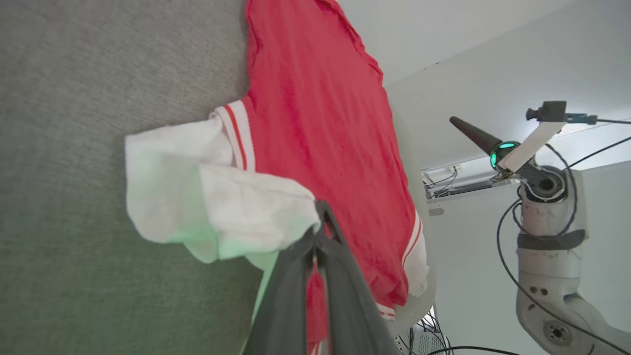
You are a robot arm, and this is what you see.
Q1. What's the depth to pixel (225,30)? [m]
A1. 0.161 m.

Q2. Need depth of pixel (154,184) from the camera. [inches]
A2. 3.9 in or so.

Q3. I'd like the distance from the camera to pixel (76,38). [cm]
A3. Around 9.9 cm.

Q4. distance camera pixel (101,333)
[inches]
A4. The depth is 3.7 in.

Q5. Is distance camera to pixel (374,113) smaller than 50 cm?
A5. yes

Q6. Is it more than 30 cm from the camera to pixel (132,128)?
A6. no

